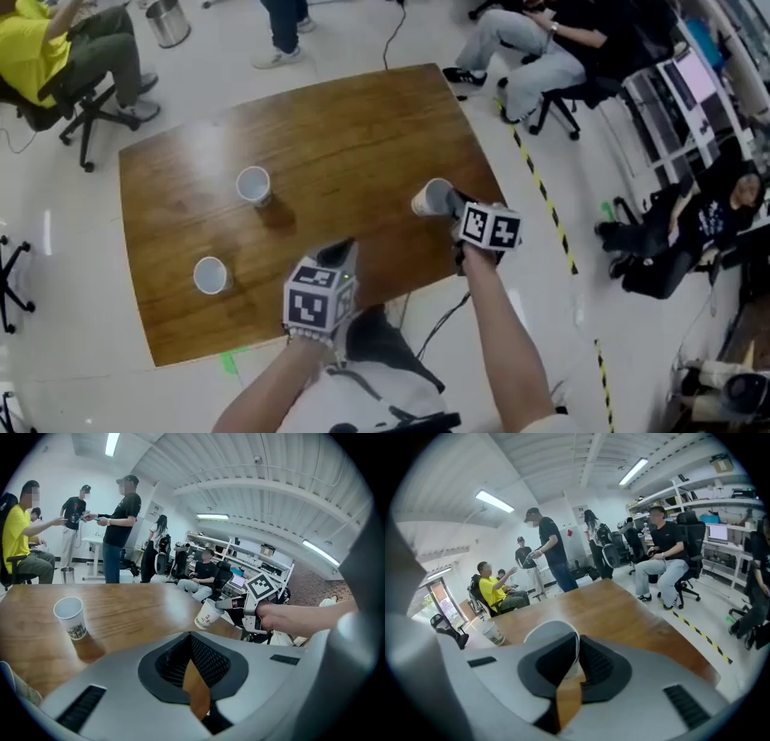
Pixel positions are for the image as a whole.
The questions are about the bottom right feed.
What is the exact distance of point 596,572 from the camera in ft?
7.93

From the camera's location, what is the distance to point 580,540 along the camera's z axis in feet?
7.58

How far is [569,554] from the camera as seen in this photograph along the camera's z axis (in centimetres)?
238.1

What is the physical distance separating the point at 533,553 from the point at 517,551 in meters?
1.46

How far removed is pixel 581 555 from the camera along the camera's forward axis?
96.70 inches

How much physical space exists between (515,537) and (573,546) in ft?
6.66

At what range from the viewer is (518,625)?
1.231ft

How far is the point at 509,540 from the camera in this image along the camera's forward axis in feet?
8.19

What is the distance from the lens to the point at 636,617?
22.8 centimetres

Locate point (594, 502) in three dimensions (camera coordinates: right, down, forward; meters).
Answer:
(0.556, -2.637, 2.232)

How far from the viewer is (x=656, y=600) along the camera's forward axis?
42.16 inches

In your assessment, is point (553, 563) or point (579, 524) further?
point (579, 524)

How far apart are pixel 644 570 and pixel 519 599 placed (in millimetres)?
1816

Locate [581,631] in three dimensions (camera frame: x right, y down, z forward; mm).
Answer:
(15, 138, 254)

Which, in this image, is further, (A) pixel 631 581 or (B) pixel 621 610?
(A) pixel 631 581

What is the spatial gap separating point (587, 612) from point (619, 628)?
0.13 metres

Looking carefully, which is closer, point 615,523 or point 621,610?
point 621,610
